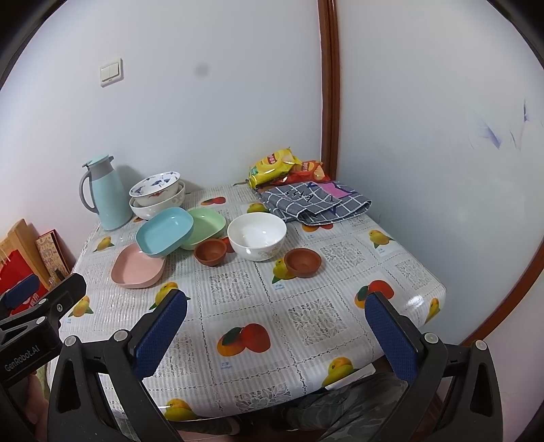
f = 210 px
To push the jug off the nearer of the photo's left and right edges, which side of it do I poke, left or right?
Answer:
Right
For the jug to be deleted by the crop, which half of the frame should be trimmed off, left or right?
Answer:
Left
